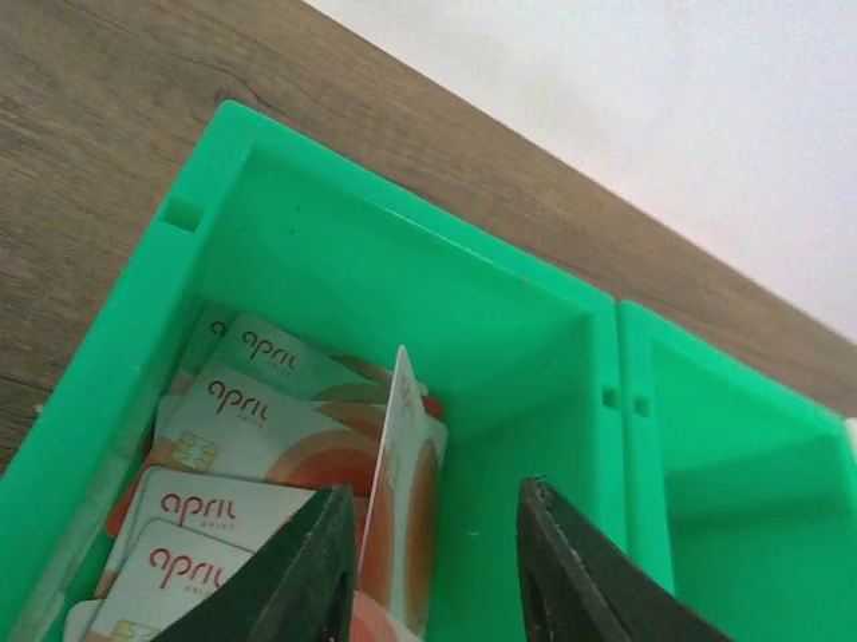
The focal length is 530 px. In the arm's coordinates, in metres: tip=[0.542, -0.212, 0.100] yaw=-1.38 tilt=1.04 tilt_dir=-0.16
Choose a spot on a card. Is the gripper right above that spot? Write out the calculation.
Card: at (177, 567)
Going straight down, the gripper lands at: (307, 555)
Offset right in the picture ~ -0.034 m
Offset up in the picture ~ -0.005 m
Picture right, in the arm's axes = (cos(yaw), sin(yaw)) = (cos(-1.38), sin(-1.38)) = (0.190, -0.982)
Picture up, in the arm's axes = (-sin(yaw), cos(yaw)) = (0.982, 0.190)
Move = offset right * picture right + offset up * picture up = -0.034 * (0.190, -0.982) + (-0.005) * (0.982, 0.190) = (-0.011, 0.032) m
New position = tip + move = (0.542, -0.212) + (-0.011, 0.032) = (0.531, -0.180) m
Length of the move = sqrt((-0.011)**2 + 0.032**2) = 0.034 m
Lined up (within 0.02 m)? 0.034 >= 0.02, so no
